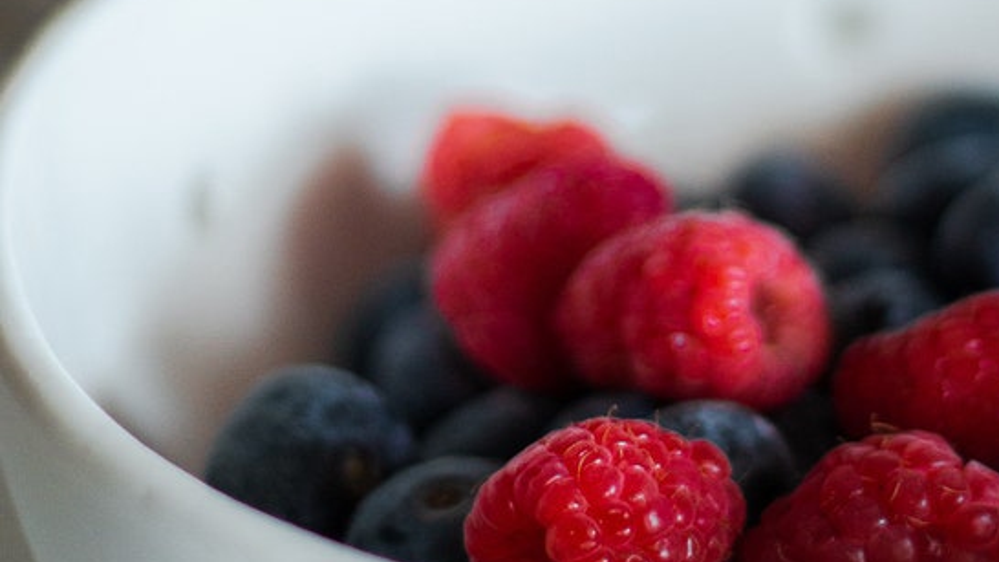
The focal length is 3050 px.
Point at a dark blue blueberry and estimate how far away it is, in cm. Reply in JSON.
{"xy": [308, 447], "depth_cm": 22.9}
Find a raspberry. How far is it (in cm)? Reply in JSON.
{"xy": [884, 528], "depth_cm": 20.1}
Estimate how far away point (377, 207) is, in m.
0.271
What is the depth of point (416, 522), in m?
0.218
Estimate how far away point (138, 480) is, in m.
0.186
